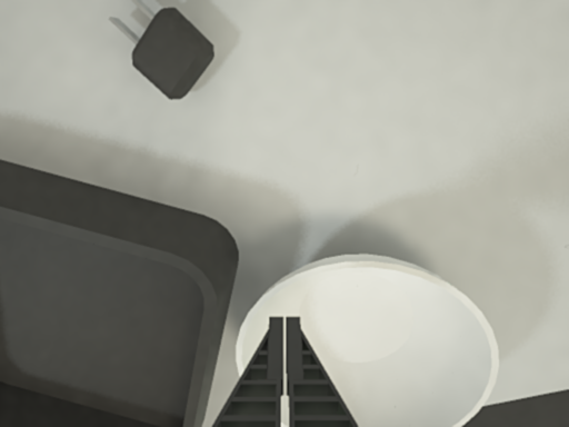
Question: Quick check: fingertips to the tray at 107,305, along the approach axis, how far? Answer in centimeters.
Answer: 6.4 centimetres

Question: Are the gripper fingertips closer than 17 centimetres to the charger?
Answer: yes

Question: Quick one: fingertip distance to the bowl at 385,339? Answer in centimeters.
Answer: 9.4 centimetres

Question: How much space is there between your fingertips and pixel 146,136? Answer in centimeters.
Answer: 11.7 centimetres

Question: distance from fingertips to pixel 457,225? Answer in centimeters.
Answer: 10.3 centimetres

